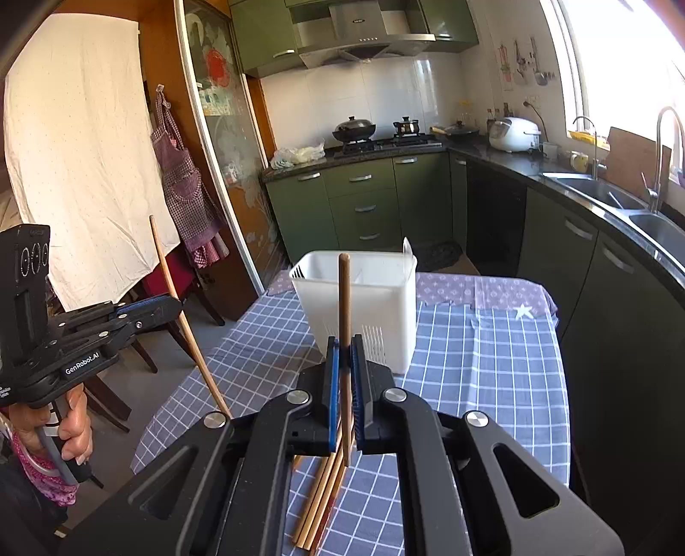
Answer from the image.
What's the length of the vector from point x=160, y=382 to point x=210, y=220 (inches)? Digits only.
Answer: 43.0
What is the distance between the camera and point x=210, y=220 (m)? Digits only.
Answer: 1.216
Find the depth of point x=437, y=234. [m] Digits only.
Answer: 1.870
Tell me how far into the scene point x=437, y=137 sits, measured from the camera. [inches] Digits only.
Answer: 65.8
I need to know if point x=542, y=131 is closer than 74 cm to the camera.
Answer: nope
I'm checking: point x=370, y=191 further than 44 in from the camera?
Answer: yep
